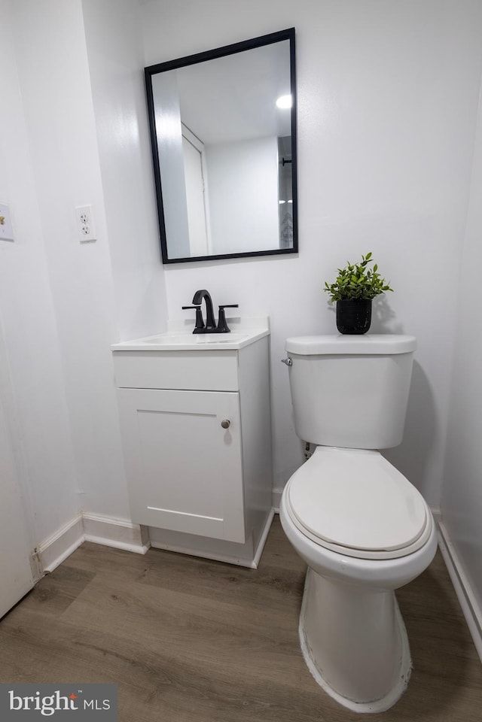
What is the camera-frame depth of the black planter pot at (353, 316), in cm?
110.2
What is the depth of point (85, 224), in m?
1.066
